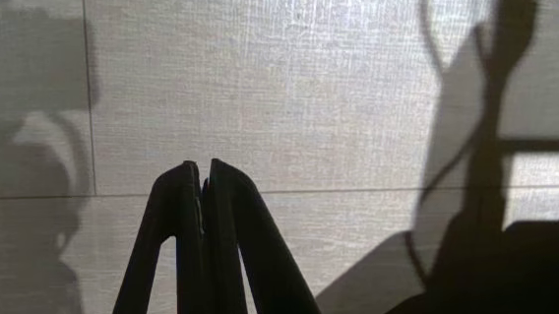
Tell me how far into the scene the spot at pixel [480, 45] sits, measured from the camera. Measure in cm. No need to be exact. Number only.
46

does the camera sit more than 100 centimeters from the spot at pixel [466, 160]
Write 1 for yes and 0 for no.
0

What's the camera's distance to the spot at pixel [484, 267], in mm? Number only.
517

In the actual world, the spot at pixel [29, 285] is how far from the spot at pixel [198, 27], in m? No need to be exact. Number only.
0.23

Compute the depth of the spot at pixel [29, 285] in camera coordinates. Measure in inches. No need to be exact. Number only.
18

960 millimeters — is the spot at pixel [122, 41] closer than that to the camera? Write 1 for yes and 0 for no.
1

